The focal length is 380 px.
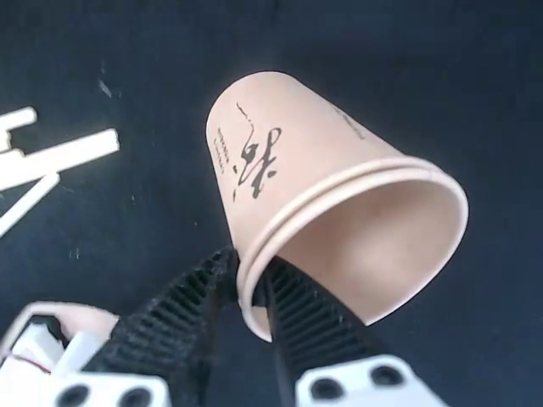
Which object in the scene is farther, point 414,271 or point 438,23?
point 438,23

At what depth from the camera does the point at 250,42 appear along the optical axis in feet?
0.631

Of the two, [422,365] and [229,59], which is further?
[422,365]

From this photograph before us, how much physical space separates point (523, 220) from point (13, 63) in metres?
0.298

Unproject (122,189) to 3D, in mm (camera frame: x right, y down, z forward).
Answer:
(-81, -5, 217)

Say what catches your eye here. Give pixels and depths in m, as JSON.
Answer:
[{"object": "tan paper cup", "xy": [314, 191], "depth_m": 0.105}]

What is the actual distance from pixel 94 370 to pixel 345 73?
0.173 metres

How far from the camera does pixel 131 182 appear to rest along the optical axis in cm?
21.6

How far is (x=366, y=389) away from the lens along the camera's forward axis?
0.248 ft

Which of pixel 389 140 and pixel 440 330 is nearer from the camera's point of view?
pixel 389 140

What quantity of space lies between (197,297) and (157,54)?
0.136m

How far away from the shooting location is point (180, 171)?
21.5 centimetres

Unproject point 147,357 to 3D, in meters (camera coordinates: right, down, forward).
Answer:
(-0.027, 0.036, 0.086)

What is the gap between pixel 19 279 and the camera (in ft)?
0.772

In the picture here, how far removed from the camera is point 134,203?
0.221 m

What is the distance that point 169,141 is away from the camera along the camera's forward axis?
0.208m

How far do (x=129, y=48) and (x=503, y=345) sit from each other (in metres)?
0.310

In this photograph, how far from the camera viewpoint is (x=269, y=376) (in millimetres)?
280
